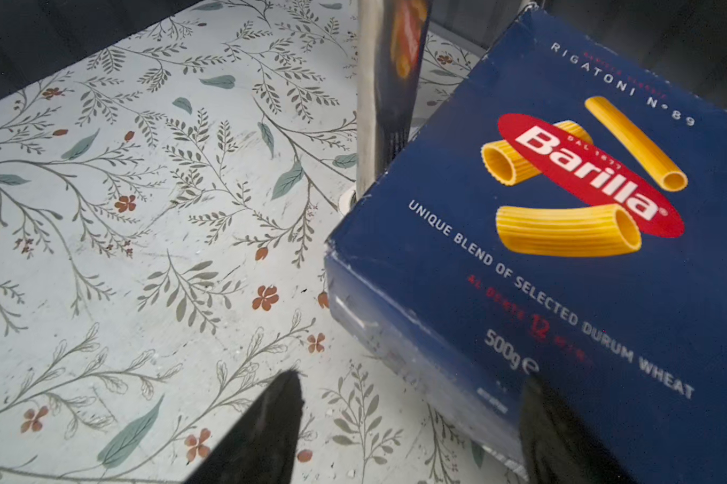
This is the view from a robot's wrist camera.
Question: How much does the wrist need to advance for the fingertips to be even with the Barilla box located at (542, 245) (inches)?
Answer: Around 2.1 inches to go.

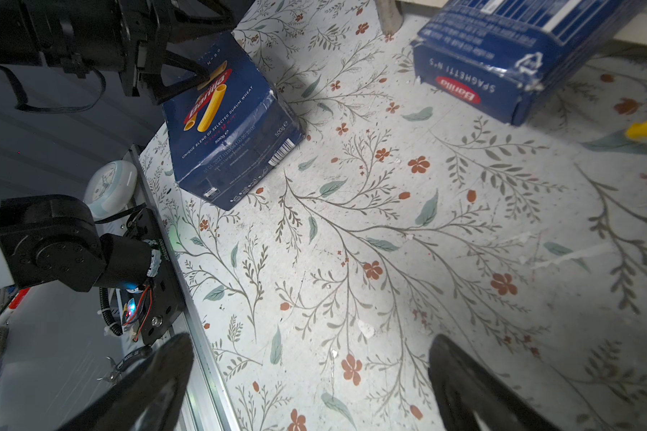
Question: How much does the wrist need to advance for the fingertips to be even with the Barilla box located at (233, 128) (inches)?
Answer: Around 7.4 inches to go.

